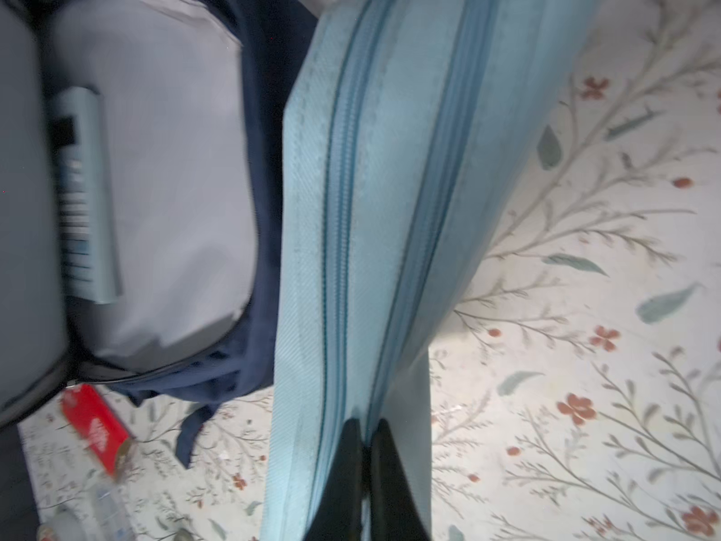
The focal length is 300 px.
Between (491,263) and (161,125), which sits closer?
(491,263)

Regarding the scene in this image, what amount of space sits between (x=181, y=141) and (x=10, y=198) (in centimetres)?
12.8

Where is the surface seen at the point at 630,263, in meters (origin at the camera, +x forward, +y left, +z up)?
(0.172, -0.158, 0.004)

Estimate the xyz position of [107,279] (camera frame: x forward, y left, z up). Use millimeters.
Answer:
(264, 213, -7)

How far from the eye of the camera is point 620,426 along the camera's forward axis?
182 millimetres

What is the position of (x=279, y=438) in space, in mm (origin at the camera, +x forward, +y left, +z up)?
(106, 27, -53)

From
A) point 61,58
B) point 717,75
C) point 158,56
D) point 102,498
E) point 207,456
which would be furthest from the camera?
point 102,498

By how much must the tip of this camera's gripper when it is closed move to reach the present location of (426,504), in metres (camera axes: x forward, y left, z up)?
(0.030, -0.025, -0.041)

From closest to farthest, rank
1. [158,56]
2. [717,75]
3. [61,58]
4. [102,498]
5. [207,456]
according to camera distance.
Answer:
[717,75] < [158,56] < [61,58] < [207,456] < [102,498]

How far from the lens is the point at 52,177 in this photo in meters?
0.257

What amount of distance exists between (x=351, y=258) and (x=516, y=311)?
0.533 ft

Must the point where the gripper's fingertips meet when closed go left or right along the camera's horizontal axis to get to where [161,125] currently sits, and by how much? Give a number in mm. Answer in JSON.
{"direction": "left", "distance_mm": 152}

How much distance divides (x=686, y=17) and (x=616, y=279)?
13.4cm

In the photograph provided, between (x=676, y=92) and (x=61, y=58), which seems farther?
(x=61, y=58)

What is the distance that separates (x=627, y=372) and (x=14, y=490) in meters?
0.942

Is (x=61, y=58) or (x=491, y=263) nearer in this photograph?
(x=491, y=263)

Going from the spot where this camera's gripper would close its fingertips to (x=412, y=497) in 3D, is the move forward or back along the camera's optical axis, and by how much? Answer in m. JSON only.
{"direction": "back", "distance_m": 0.028}

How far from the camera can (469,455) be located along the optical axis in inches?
8.83

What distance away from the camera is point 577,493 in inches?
7.70

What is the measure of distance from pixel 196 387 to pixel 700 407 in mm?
322

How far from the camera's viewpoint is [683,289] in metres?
0.163

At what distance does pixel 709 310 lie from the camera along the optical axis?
0.159 m

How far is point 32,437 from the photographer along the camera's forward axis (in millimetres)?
559

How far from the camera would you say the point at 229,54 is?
19.7 centimetres

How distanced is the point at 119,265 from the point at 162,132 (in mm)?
115

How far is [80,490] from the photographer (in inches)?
19.52

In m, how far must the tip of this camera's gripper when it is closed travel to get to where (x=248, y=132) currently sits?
0.159
